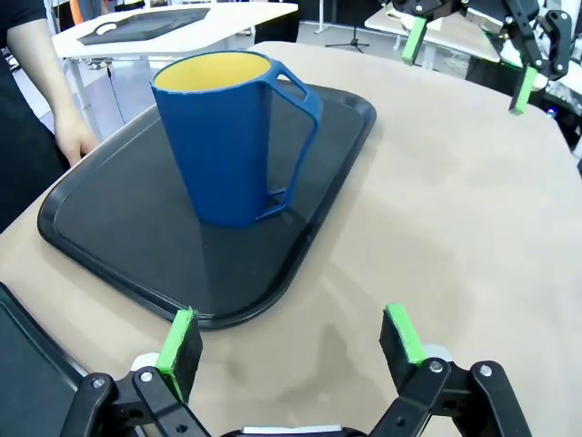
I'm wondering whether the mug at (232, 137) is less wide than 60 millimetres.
No.

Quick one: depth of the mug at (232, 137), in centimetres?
Around 18.8 centimetres.

